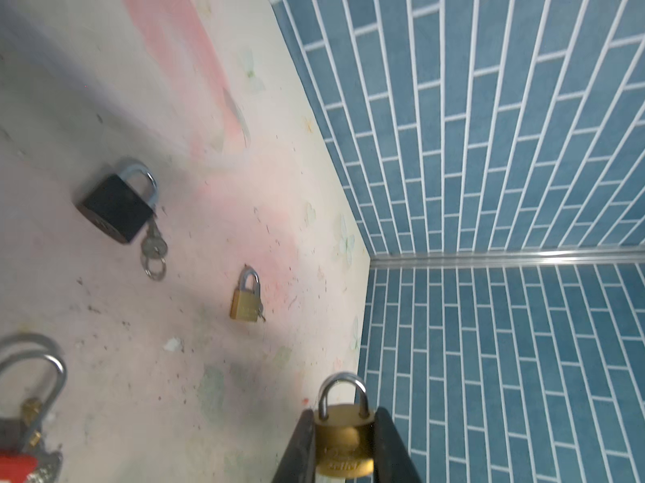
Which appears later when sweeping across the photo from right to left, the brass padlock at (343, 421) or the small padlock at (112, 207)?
The small padlock.

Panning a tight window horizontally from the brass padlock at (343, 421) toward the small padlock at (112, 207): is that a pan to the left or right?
Left.

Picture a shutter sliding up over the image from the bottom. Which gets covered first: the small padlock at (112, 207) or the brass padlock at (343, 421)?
The brass padlock.

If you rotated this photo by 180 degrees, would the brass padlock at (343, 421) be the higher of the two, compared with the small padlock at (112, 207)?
Yes.

